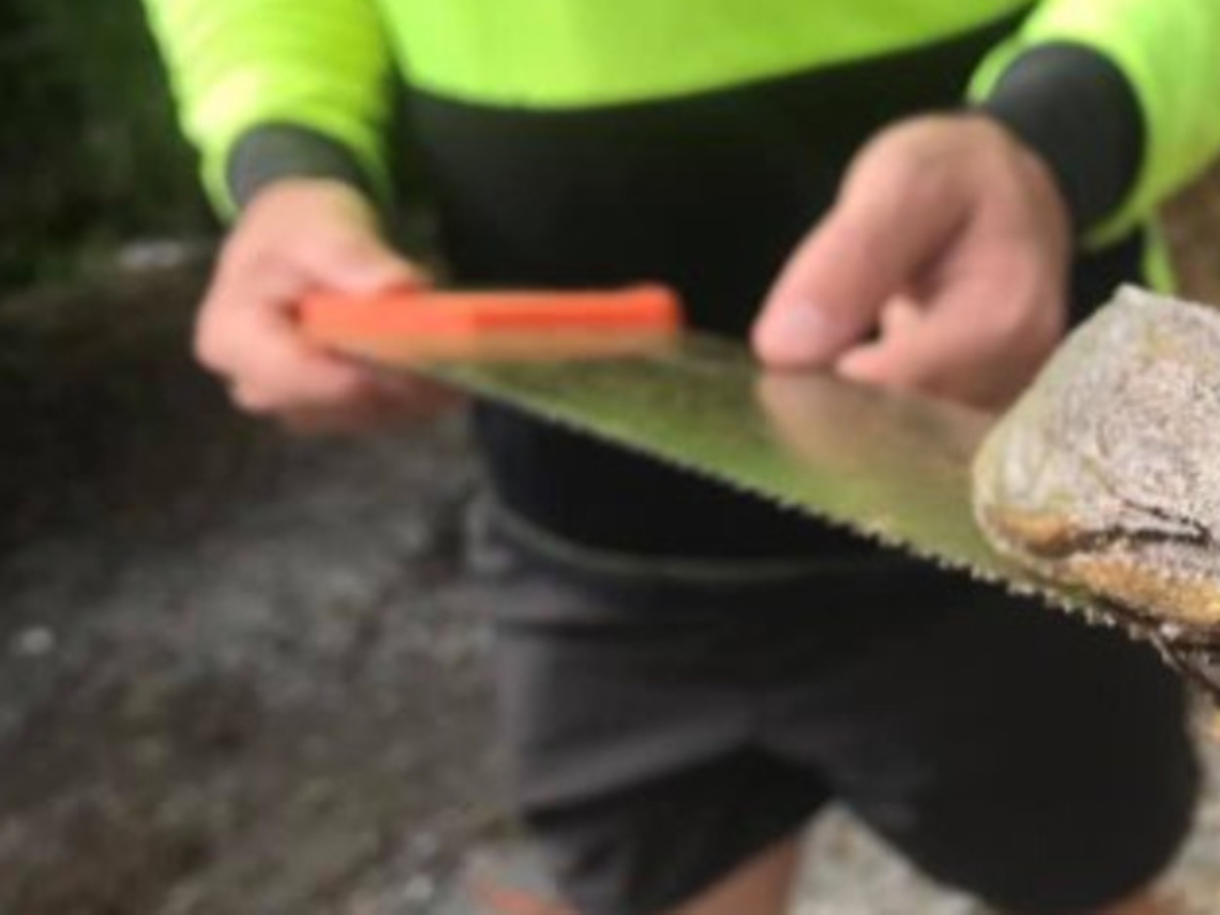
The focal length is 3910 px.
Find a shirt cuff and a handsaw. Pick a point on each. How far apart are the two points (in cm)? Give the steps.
Shirt cuff: pixel (1074, 124), depth ≈ 156.5 cm
Handsaw: pixel (698, 407), depth ≈ 148.4 cm
Gap in the image plane ≈ 18.4 cm
Depth gap = 156.5 - 148.4 = 8.1 cm
Straight-line distance = √(gap in the image plane² + depth gap²) = √(18.4² + 8.1²) = 20.1 cm
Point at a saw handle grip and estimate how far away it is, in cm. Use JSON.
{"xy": [487, 311], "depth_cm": 158.1}
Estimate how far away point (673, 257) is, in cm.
175.6
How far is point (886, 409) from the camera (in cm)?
144.7
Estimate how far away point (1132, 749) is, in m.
1.893
